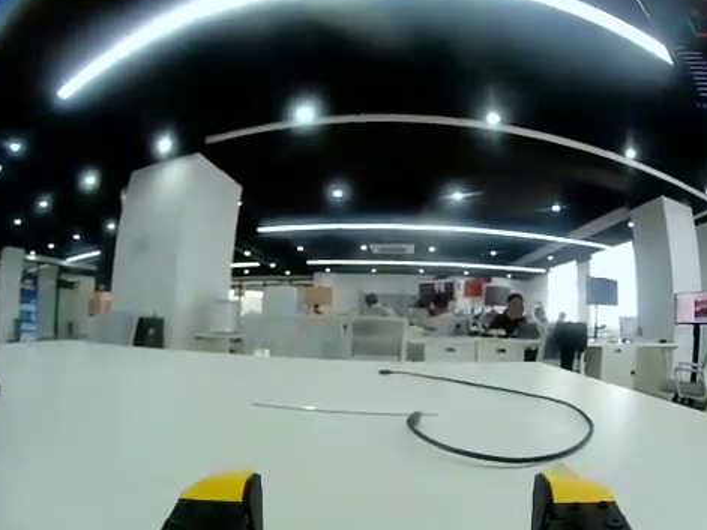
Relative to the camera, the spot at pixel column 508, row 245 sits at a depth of 5.2 meters.
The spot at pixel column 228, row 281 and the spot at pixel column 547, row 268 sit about 5.5 meters from each other.
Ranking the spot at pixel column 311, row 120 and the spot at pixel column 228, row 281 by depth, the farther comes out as the spot at pixel column 228, row 281.
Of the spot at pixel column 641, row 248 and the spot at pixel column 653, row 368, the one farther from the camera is the spot at pixel column 641, row 248.
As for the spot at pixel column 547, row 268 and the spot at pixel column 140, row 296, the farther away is the spot at pixel column 547, row 268.
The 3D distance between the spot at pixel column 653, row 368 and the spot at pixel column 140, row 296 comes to 5.1 meters.
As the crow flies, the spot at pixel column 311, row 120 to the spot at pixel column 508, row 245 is 4.1 meters.
